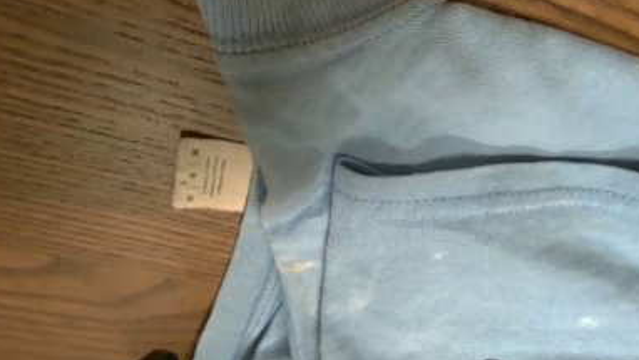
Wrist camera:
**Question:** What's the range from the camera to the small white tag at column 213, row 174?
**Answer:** Roughly 169 mm.

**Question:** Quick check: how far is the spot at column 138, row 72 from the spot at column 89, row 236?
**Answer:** Roughly 66 mm.

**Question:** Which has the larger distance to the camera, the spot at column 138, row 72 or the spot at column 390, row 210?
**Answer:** The spot at column 390, row 210.

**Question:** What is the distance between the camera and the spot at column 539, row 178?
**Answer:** Roughly 168 mm.

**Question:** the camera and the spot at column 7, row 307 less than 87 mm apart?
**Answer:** No.

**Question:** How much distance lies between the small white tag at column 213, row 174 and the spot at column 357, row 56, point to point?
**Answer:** Roughly 59 mm.

